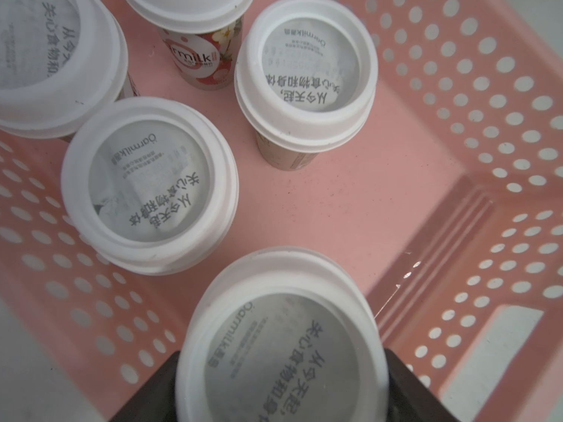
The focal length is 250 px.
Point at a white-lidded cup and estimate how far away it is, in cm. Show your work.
Position in the image: (149, 174)
Opposite edges: (91, 118), (212, 250)
Apparent size = sqrt((212 - 91)^2 + (250 - 118)^2) = 179 px
Physical size: about 7.7 cm
Depth = focal length * physical size / apparent size = 250 * 7.7 / 179 = 10.8 cm
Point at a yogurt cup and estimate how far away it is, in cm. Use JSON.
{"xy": [194, 5], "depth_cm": 12.6}
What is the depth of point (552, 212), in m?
0.168
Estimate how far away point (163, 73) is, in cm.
19.0
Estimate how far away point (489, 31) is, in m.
0.147
